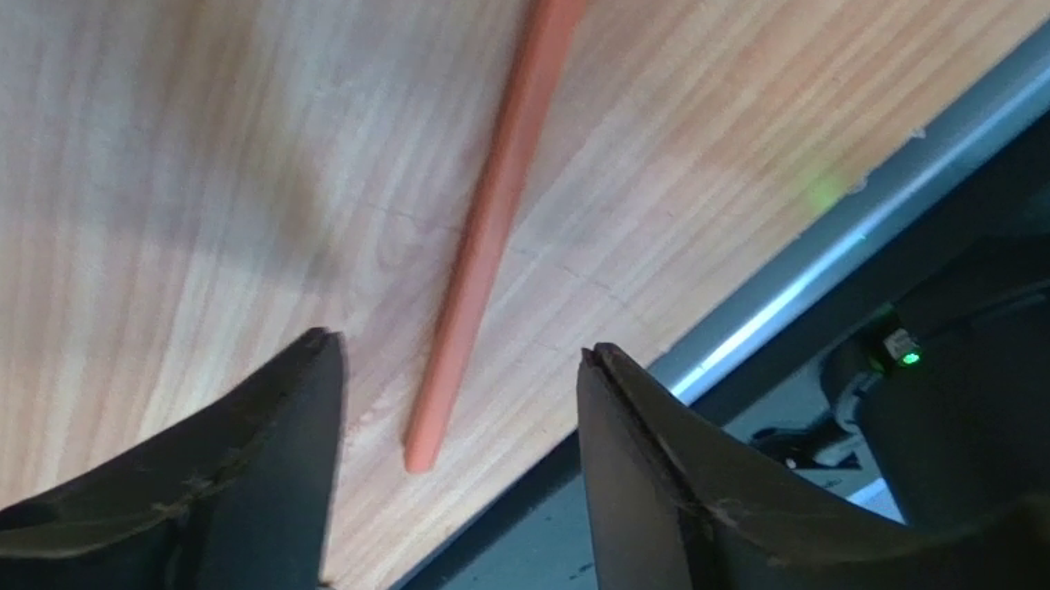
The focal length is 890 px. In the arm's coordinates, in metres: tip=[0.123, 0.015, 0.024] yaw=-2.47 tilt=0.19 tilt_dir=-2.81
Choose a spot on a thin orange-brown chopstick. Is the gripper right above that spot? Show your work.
Thin orange-brown chopstick: at (448, 362)
Going straight down, the gripper lands at: (445, 275)
Gap right in the image ≈ -0.001 m
Gap up in the image ≈ -0.026 m
Image right, in the arm's axes = (cos(yaw), sin(yaw)) = (cos(-2.47), sin(-2.47)) = (-0.783, -0.622)
Image up, in the arm's axes = (-sin(yaw), cos(yaw)) = (0.622, -0.783)
Move = gap right × image right + gap up × image up = -0.001 × (-0.783, -0.622) + (-0.026) × (0.622, -0.783) = (-0.015, 0.021) m
Goal = tip + move = (0.123, 0.015) + (-0.015, 0.021) = (0.108, 0.036) m
Length of the move = √((-0.015)² + 0.021²) = 0.026 m
Lined up (within 0.02 m)? 0.026 ≥ 0.02, so no
